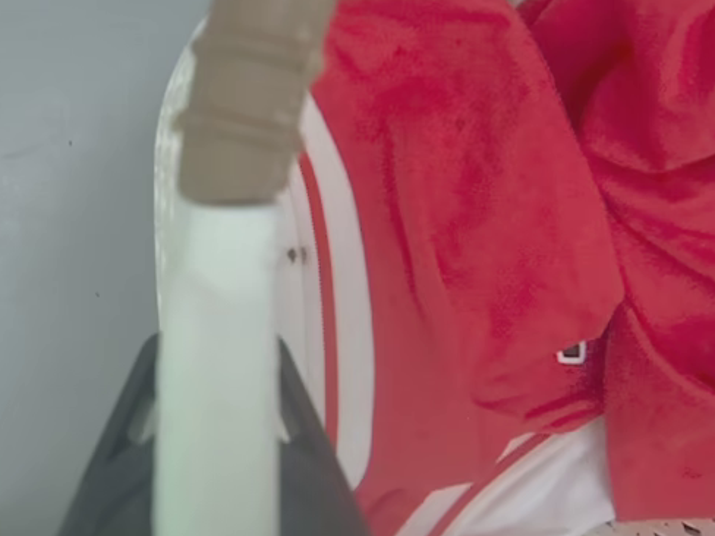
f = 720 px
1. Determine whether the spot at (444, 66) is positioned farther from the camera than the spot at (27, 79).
No.
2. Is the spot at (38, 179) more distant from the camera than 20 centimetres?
Yes.
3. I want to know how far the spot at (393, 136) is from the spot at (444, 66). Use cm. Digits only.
2.5
